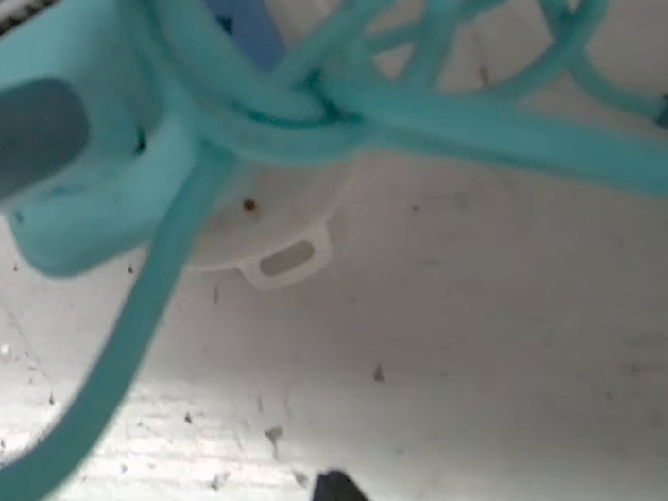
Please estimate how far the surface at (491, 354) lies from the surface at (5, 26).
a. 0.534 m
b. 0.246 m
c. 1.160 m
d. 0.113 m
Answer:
d. 0.113 m
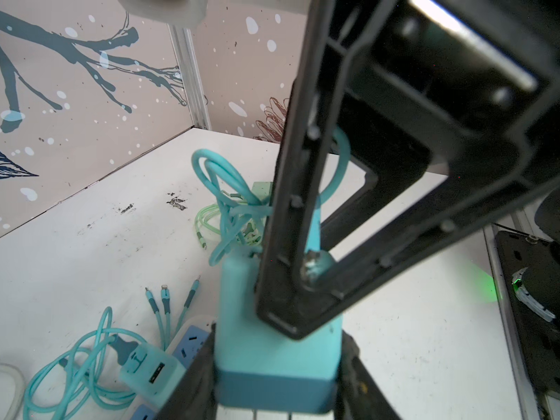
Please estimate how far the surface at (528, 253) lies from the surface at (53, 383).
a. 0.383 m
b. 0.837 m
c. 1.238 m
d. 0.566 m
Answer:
d. 0.566 m
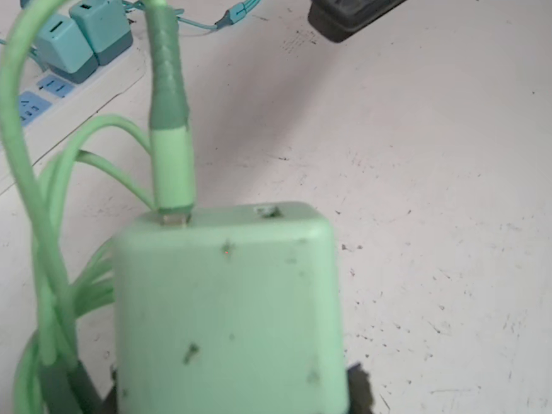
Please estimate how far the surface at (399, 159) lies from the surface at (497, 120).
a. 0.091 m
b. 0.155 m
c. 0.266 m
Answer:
a. 0.091 m
